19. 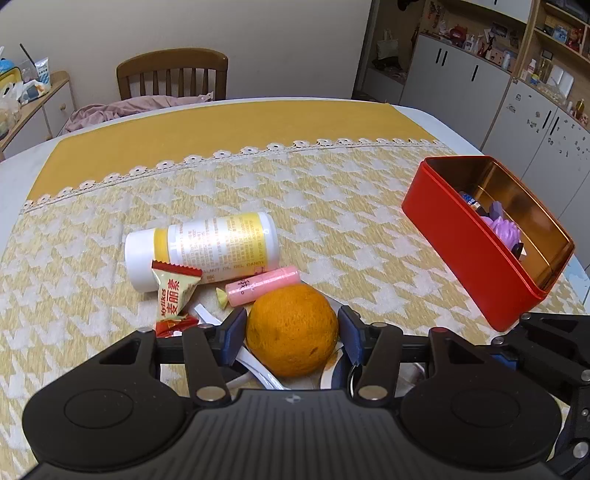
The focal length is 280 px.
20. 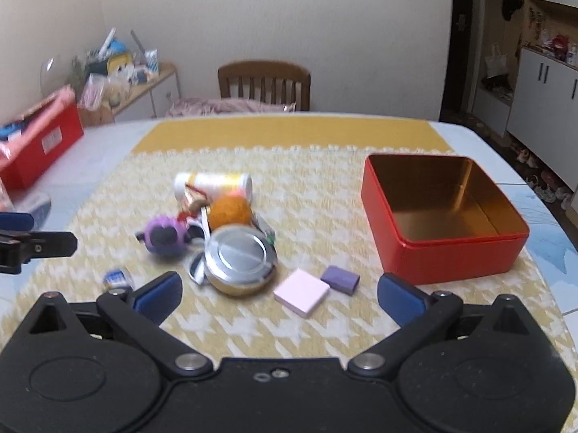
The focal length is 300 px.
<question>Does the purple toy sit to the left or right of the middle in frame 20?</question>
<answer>left</answer>
